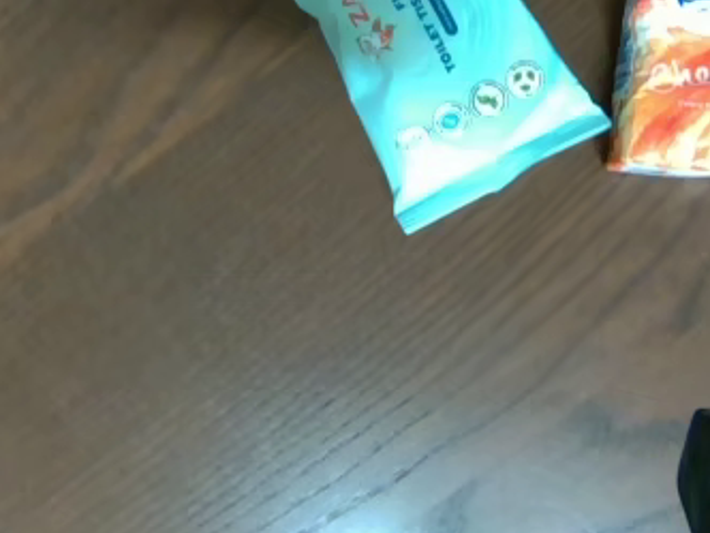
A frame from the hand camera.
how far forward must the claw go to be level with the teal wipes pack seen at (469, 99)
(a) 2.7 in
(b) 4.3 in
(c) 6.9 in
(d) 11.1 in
(c) 6.9 in
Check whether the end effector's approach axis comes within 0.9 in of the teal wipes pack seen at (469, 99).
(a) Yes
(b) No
(b) No
